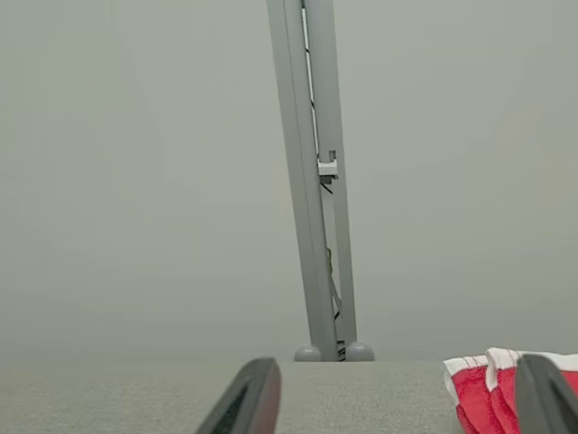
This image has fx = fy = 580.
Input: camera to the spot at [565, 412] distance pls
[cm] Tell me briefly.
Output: That's 8.4 centimetres.
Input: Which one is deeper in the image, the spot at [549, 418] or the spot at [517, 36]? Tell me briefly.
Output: Probably the spot at [517, 36].
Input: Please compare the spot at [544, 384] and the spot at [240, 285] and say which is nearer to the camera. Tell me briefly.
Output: Closer: the spot at [544, 384]
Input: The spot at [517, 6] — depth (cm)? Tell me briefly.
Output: 62.2 centimetres or so.
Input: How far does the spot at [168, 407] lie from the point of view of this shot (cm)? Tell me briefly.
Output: About 44.6 centimetres from the camera.
